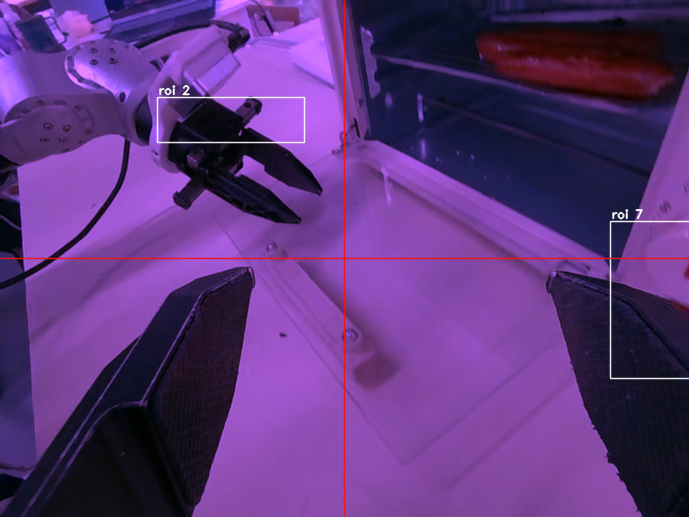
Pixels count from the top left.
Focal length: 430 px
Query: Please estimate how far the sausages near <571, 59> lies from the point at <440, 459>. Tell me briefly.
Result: Around 221 mm, point to point.
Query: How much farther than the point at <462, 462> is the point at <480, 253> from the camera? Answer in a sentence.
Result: My estimate is 91 mm.
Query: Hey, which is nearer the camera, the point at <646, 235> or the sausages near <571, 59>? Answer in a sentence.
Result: The point at <646, 235> is closer.
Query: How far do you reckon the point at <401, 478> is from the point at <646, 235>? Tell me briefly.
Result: ~157 mm
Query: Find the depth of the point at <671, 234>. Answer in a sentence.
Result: That's 167 mm.
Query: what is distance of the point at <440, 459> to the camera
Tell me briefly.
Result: 206 mm.
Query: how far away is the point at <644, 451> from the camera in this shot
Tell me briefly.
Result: About 68 mm.
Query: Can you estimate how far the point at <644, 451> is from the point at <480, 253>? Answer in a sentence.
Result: I get 232 mm.
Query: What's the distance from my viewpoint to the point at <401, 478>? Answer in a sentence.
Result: The depth is 203 mm.
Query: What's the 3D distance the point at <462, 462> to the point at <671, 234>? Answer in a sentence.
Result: It comes to 135 mm.
